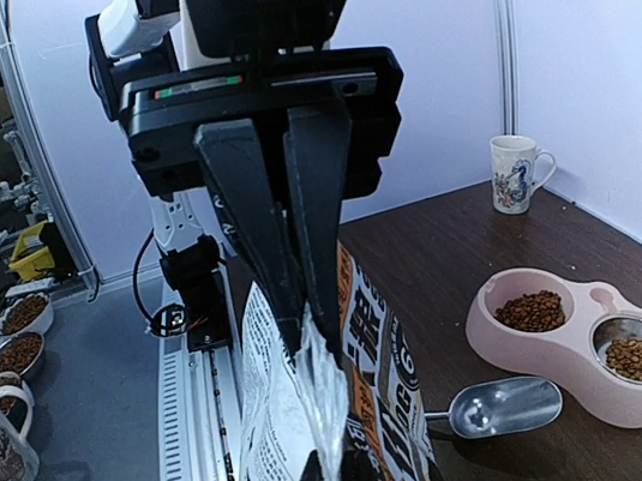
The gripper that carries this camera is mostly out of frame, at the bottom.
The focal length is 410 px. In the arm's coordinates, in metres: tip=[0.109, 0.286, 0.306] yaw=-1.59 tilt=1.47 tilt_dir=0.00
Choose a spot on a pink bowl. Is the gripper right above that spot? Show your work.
Pink bowl: at (574, 372)
Spot straight below the gripper: (340, 465)
Error right in the image: about 0.232 m
Error up in the image: about 0.217 m
Image right, in the arm's axes = (cos(yaw), sin(yaw)) = (cos(-1.59), sin(-1.59)) = (-0.019, -1.000)
Image up, in the arm's axes = (-sin(yaw), cos(yaw)) = (1.000, -0.019)
Move = error right * image right + error up * image up = 0.232 * (-0.019, -1.000) + 0.217 * (1.000, -0.019) = (0.213, -0.236) m
Target = tip + move = (0.109, 0.286) + (0.213, -0.236) = (0.322, 0.050) m
Length of the move = sqrt(0.213^2 + (-0.236)^2) = 0.318 m
Lined up (within 0.02 m)? 0.318 >= 0.02, so no
